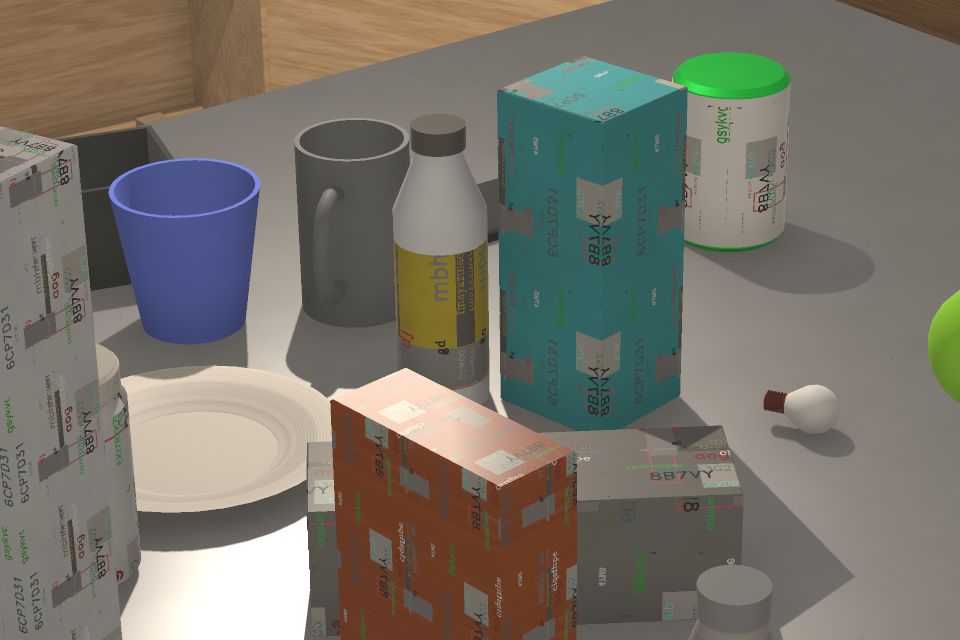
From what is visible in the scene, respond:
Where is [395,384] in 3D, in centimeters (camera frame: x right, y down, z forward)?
(-3.5, 2.7, 103.5)

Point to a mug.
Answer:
(349, 218)

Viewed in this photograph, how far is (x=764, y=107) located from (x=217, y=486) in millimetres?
443

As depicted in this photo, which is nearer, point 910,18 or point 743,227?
point 743,227

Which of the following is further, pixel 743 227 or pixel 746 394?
pixel 743 227

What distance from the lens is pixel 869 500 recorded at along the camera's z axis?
1.303 m

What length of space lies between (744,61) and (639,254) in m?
0.283

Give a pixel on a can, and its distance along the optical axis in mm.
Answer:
(735, 150), 1548 mm

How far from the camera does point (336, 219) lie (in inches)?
57.63

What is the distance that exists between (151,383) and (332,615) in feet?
0.871

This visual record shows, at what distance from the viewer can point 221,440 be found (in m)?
1.363

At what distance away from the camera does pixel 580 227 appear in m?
1.319

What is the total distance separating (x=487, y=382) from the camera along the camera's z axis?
140.6 cm

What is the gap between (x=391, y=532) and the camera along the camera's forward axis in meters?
1.022

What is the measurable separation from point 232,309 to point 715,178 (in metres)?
0.315

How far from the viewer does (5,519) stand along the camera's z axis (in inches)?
40.53

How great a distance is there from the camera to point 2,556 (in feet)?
3.411

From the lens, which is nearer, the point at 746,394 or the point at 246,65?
the point at 746,394

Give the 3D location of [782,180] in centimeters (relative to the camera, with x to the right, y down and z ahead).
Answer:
(19.1, -8.8, 157.8)
